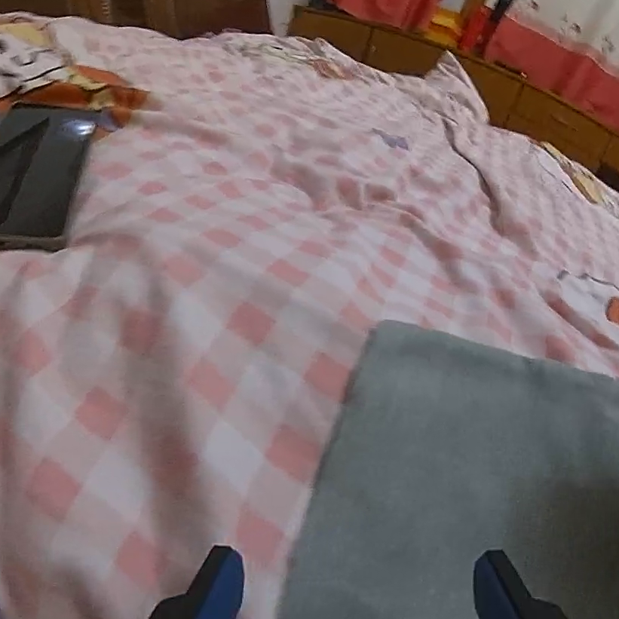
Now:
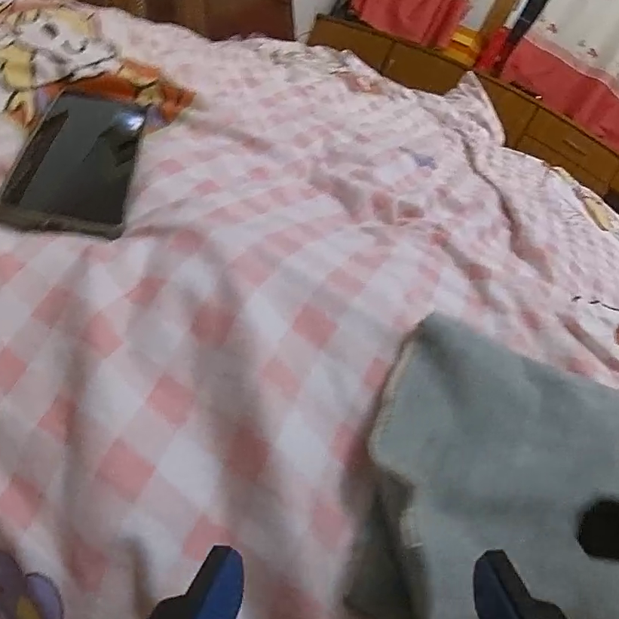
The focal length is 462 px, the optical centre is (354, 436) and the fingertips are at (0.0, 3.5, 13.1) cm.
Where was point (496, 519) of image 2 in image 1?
[468, 521]
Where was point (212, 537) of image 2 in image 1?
[145, 554]
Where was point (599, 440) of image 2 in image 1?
[581, 430]
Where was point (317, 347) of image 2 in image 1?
[253, 346]
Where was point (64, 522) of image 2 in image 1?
[3, 544]
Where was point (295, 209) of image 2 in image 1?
[244, 202]
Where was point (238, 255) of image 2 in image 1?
[172, 255]
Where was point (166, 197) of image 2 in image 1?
[108, 203]
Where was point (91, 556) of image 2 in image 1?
[27, 577]
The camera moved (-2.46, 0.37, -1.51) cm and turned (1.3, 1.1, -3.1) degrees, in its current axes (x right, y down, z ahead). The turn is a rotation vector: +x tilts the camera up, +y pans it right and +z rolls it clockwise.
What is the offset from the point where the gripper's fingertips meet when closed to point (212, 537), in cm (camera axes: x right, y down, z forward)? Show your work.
Same point in image 1: (145, 554)
Lens distortion: too large to triangulate
Depth by eye: about 14.4 cm
Right of the camera: about -4.6 cm
Down from the camera: about 3.3 cm
From the fingertips = (right, down, depth) - fingertips = (-4.6, 3.3, 14.4) - (0.0, 3.5, 13.1) = (-4.6, -0.2, 1.3) cm
Would closing now pinch that exact spot? maybe
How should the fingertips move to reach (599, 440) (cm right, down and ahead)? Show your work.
Same point in image 1: (581, 430)
Lens distortion: too large to triangulate
Depth by eye: about 20.6 cm
Right of the camera: about 12.1 cm
Down from the camera: about 0.2 cm
From the fingertips = (right, down, depth) - fingertips = (12.1, 0.2, 20.6) - (0.0, 3.5, 13.1) = (12.1, -3.3, 7.5) cm
Would closing now pinch that exact spot? no
